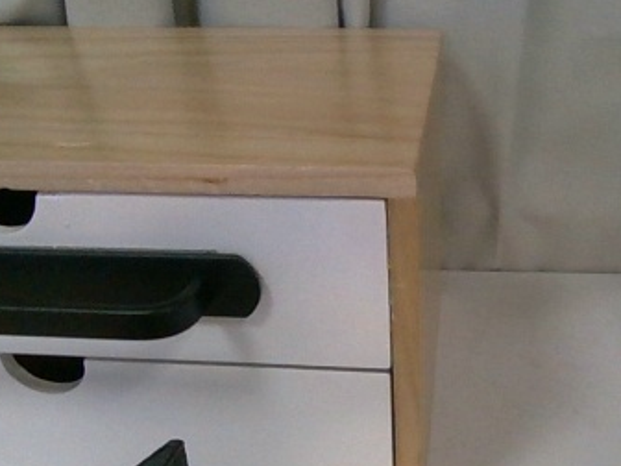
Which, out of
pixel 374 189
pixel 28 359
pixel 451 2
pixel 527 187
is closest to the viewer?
pixel 374 189

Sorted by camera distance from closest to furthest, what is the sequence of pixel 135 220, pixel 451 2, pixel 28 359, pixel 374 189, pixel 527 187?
pixel 374 189, pixel 135 220, pixel 28 359, pixel 451 2, pixel 527 187

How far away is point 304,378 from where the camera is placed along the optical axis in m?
0.328

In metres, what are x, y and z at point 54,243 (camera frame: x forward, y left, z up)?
(0.324, 0.105, -0.005)

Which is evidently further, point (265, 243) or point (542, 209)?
point (542, 209)

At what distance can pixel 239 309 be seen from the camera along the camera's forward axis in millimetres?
310

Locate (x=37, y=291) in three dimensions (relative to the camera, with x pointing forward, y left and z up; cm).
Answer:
(31.1, 10.8, -2.4)

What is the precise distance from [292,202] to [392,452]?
13.3 centimetres

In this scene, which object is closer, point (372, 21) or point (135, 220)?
point (135, 220)

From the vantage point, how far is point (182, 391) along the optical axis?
1.133 ft

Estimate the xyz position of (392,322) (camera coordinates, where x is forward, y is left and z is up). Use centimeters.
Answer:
(30.6, -3.5, -3.8)

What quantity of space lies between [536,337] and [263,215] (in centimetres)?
32.1

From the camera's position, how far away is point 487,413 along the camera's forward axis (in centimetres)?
47.0

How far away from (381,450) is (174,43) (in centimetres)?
31.1

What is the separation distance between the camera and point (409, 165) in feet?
0.933

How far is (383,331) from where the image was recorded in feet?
1.011

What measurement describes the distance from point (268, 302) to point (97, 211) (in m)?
0.077

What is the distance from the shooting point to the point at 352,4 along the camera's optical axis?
534 millimetres

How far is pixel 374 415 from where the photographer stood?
0.331 metres

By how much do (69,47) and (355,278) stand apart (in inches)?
12.32

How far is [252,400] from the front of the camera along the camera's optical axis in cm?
34.0

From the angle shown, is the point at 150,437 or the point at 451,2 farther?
the point at 451,2

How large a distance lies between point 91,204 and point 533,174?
15.21 inches
